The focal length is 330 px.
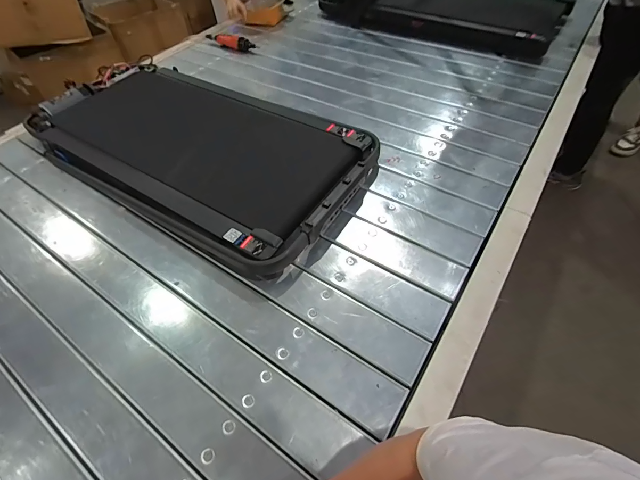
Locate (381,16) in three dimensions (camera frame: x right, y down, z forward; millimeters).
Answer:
(301, -1097, 1624)

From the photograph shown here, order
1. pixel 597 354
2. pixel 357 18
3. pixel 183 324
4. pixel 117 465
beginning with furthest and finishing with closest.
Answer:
pixel 357 18, pixel 597 354, pixel 183 324, pixel 117 465

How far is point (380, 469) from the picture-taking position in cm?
38.3

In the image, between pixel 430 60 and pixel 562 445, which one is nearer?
pixel 562 445

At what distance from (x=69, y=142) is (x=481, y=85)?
1457 millimetres

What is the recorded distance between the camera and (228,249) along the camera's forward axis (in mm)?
738

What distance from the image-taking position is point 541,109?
110.6cm

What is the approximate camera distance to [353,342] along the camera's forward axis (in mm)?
652

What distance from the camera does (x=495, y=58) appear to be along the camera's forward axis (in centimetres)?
141.9

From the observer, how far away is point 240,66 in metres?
1.511

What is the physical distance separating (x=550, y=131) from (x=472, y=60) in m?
0.585

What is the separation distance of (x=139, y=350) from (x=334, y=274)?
1.411 feet

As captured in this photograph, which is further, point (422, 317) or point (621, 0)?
point (621, 0)

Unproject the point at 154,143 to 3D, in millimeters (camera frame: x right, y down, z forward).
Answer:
(-561, -328, 1124)

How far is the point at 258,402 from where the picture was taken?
59.1 centimetres

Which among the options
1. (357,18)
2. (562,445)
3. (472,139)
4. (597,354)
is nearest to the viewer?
(562,445)

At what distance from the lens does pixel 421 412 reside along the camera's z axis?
0.564 m

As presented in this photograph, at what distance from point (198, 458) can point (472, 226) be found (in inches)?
29.29

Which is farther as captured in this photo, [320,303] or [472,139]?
[472,139]

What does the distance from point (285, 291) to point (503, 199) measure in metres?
0.618

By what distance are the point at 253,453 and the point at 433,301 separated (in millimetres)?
441

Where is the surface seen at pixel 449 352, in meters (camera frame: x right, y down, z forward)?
(0.246, 0.213, 0.628)

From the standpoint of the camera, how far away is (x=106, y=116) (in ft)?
3.783
